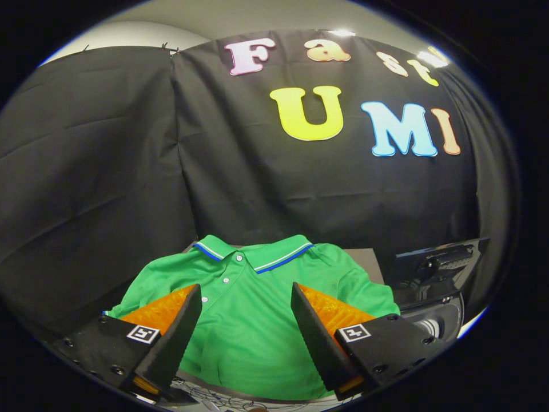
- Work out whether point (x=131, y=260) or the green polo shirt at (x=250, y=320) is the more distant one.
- Point (x=131, y=260)
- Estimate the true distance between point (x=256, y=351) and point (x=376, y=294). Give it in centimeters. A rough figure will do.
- 15 centimeters
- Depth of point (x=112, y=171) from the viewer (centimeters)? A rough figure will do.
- 48 centimeters
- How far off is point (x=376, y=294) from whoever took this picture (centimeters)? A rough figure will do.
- 18 centimeters
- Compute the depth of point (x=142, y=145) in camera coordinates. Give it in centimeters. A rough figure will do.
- 58 centimeters
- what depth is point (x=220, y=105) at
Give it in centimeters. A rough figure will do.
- 74 centimeters
